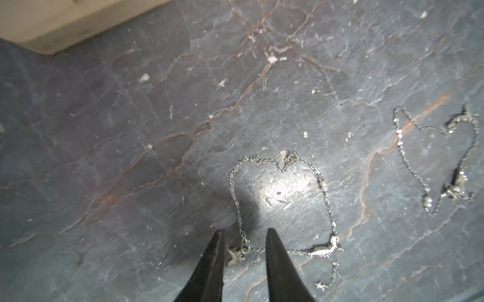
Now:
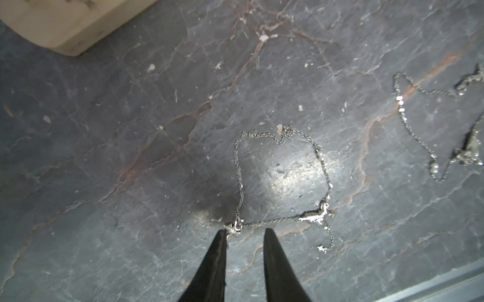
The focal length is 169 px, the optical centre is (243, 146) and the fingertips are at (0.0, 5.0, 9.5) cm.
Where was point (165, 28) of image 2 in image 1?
[165, 36]
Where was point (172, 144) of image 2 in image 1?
[161, 166]
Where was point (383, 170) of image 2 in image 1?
[381, 202]
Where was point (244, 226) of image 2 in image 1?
[239, 261]
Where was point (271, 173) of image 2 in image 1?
[271, 202]
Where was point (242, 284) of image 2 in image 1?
out of view
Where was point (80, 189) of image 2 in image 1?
[36, 218]
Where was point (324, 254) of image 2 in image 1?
[322, 292]
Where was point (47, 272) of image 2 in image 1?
out of view
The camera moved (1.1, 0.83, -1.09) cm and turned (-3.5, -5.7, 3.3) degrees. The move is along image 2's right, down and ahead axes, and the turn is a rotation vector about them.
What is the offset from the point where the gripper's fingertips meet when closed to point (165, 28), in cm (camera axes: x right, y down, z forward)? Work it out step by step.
In image 1: (165, 36)
Lens distortion: small, but non-square pixels can throw off triangulation
Depth ~ 10.0 cm
Right of the camera ~ -4.6 cm
Down from the camera ~ -6.6 cm
Offset = (right, down, depth) - fingertips = (-4.6, -6.6, 10.0) - (0.0, 5.0, 9.5) = (-4.6, -11.6, 0.5) cm
Between the fingers? no
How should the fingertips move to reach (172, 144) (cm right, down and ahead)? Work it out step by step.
In image 1: (161, 166)
Lens distortion: small, but non-square pixels can throw off triangulation
Depth ~ 11.0 cm
Right of the camera = (x - centre x) * depth / focal length = (172 - 243) * 11.0 / 169 = -4.6 cm
Down from the camera = (y - centre y) * depth / focal length = (144 - 146) * 11.0 / 169 = -0.1 cm
Offset = (right, down, depth) - fingertips = (-4.6, -0.1, 11.0) - (0.0, 5.0, 9.5) = (-4.6, -5.1, 1.5) cm
Between the fingers? no
